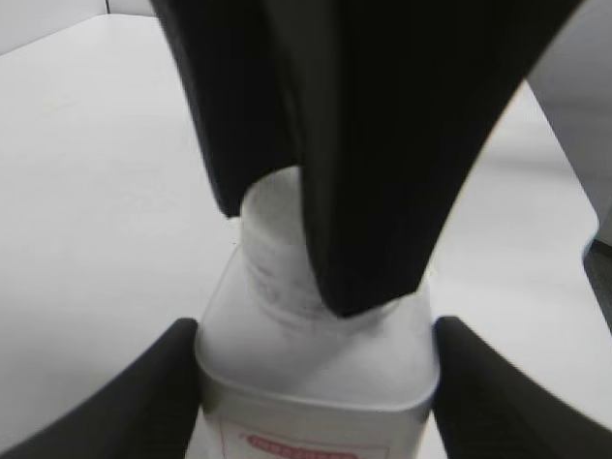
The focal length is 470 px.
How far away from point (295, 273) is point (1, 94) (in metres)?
0.467

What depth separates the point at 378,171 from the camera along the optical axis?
66 millimetres

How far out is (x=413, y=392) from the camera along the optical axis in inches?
4.09

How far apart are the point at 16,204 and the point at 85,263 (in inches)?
3.31

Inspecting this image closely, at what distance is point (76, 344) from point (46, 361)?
0.044 ft

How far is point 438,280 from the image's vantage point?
26.2 cm

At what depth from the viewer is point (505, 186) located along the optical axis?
1.116ft

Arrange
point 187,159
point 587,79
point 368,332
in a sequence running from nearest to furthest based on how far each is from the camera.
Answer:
point 368,332
point 187,159
point 587,79

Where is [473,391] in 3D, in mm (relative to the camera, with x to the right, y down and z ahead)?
(32, 31, 94)

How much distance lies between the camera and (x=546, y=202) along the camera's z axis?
32.5 cm

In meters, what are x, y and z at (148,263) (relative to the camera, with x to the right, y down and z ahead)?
(-0.087, 0.019, 0.266)

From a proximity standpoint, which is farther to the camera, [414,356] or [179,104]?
[179,104]

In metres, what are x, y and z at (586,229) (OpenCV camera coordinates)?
(0.176, 0.000, 0.303)

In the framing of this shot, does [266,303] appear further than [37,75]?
No

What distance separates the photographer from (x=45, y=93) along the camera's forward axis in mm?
448

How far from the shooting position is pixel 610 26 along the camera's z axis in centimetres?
58.3

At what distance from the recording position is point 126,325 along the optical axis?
231 millimetres

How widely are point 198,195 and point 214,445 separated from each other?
0.221m

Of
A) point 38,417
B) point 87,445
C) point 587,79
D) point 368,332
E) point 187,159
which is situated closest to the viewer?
point 87,445

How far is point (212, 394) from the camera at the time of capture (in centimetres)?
10.9

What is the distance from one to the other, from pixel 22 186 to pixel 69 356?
162 millimetres

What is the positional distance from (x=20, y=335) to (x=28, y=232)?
8.2cm

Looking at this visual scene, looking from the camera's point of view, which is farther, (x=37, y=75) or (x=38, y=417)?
(x=37, y=75)
